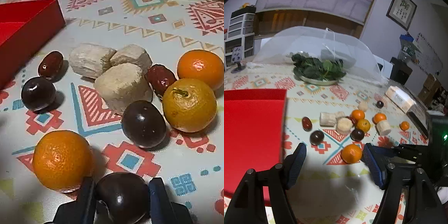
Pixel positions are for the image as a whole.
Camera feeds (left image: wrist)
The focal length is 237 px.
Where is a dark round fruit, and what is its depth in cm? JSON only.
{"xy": [122, 200], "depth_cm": 11.1}
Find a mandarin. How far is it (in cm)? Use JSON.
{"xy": [62, 160], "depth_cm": 11.9}
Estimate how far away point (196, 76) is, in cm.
14.8
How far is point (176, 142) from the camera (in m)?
0.147
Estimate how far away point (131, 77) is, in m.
0.152
